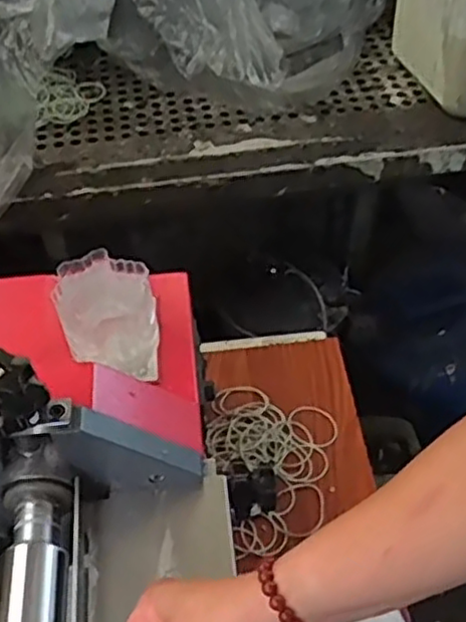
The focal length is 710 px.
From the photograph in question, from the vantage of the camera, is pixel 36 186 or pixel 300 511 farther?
pixel 36 186

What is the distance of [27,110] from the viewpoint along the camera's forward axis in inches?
34.91

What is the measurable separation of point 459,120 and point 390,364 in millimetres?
435

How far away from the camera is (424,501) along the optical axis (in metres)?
0.360

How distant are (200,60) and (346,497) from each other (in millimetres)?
599

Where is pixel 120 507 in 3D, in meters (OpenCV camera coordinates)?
(-0.082, 0.143, 0.502)

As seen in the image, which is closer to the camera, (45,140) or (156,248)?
(45,140)

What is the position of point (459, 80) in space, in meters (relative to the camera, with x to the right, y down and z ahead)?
(0.277, -0.279, 0.901)

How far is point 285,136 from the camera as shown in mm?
953

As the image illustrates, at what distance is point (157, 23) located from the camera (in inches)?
38.73

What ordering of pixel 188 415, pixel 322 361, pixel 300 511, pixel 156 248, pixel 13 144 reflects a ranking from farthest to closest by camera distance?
pixel 156 248 > pixel 13 144 > pixel 322 361 > pixel 300 511 > pixel 188 415

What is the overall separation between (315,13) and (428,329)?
20.96 inches

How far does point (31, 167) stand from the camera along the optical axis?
2.994 ft

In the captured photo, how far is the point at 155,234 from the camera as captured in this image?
1.514 m

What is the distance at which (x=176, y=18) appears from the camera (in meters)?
0.979

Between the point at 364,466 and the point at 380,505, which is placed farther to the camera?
the point at 364,466

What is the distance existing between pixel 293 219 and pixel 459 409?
49.4cm

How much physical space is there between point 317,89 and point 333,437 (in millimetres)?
494

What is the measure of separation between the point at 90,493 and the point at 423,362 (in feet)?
2.689

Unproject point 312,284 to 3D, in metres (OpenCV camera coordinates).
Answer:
(0.148, -0.046, 1.325)

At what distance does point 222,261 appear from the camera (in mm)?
1529

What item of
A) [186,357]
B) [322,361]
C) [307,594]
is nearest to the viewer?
[307,594]

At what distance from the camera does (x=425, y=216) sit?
1.383 metres
